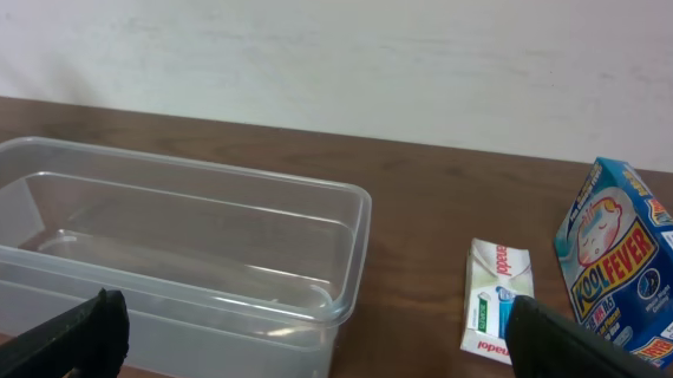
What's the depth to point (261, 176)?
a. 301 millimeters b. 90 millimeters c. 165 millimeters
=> a.
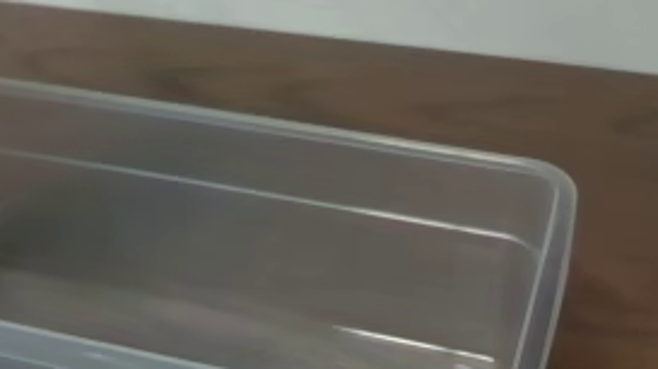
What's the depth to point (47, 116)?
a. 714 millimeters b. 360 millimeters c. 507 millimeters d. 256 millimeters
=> b.
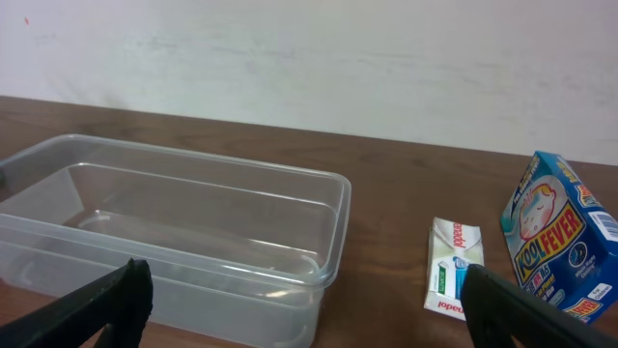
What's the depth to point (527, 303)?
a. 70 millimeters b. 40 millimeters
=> a.
